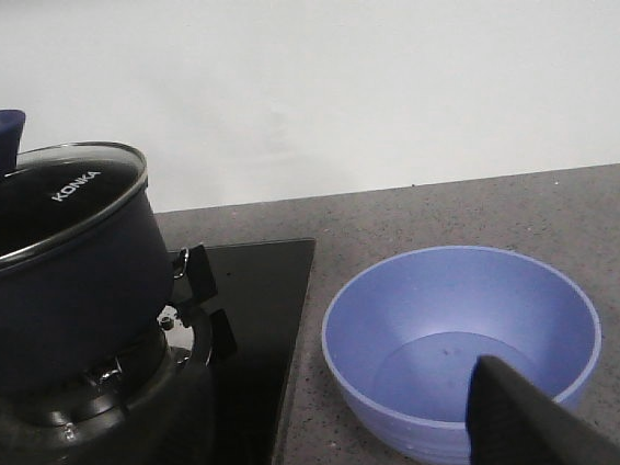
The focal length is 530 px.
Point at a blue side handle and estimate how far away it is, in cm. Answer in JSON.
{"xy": [6, 121], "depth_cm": 31.8}
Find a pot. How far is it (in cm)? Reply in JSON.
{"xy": [81, 269], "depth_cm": 29.2}
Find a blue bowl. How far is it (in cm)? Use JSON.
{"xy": [410, 324], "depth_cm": 37.5}
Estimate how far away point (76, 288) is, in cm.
29.4
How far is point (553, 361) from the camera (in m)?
0.316
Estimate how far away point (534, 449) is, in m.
0.083
